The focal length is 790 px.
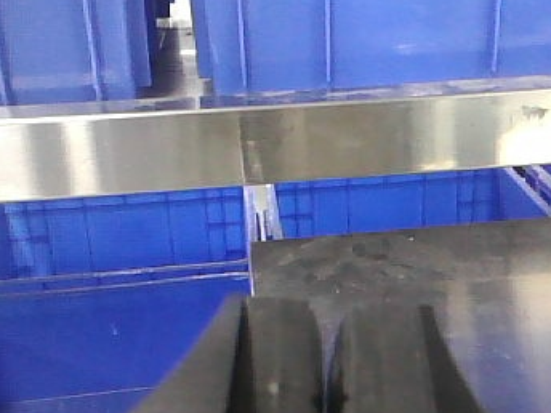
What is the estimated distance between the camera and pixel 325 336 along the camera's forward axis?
50.4cm

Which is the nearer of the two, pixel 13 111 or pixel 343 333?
pixel 343 333

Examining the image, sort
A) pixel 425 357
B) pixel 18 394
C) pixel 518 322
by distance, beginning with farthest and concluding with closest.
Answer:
1. pixel 18 394
2. pixel 518 322
3. pixel 425 357

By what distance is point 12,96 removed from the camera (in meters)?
0.628

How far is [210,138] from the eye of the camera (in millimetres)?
549

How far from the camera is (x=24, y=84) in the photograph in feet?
1.963

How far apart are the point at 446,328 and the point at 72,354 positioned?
2.774 ft

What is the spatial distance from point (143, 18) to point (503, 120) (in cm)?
27.7

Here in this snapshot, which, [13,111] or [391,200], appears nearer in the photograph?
[13,111]

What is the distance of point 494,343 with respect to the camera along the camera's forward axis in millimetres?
470

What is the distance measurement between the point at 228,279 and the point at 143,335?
0.154 m

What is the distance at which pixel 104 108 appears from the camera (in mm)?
565

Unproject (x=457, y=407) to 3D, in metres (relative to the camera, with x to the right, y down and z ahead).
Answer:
(0.021, 0.023, 0.091)

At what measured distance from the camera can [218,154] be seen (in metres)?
0.550

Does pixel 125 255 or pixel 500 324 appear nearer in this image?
pixel 500 324

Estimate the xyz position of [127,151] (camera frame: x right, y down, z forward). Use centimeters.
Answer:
(-10.3, -3.9, 55.6)

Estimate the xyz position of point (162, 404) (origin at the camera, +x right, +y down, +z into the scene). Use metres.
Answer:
(-0.012, 0.021, 0.087)

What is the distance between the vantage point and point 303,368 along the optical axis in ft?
0.339

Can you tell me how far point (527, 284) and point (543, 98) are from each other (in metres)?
0.146

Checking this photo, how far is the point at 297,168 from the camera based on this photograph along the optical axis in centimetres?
59.3

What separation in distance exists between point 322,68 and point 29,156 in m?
0.227

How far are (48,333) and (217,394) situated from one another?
1168 mm

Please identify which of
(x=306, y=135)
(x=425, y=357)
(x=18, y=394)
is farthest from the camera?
(x=18, y=394)
